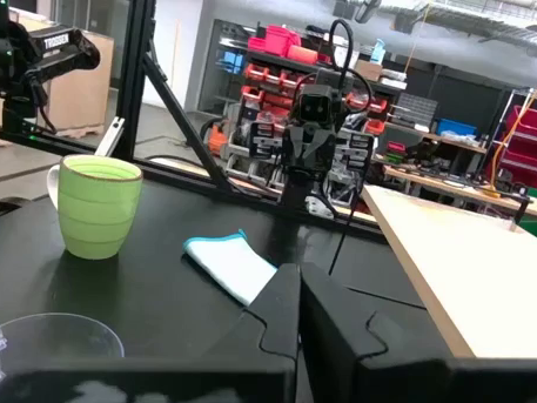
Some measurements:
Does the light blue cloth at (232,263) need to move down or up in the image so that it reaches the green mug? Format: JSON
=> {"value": "up"}
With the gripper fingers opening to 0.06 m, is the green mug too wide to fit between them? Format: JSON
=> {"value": true}
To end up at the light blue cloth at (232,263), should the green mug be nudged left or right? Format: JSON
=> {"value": "right"}
